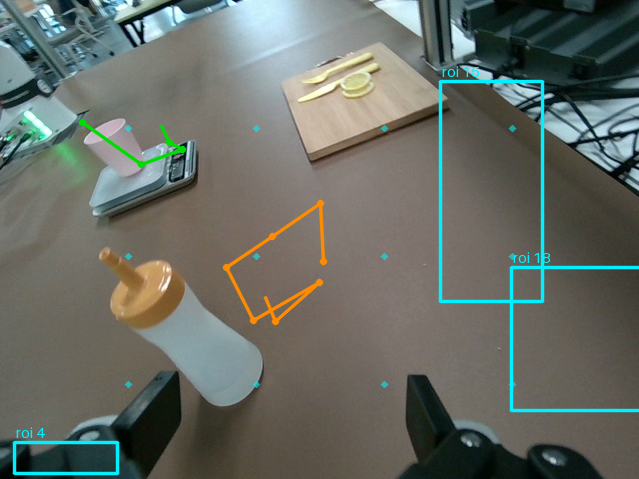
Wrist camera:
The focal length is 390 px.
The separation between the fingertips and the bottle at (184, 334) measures 18.0 centimeters.
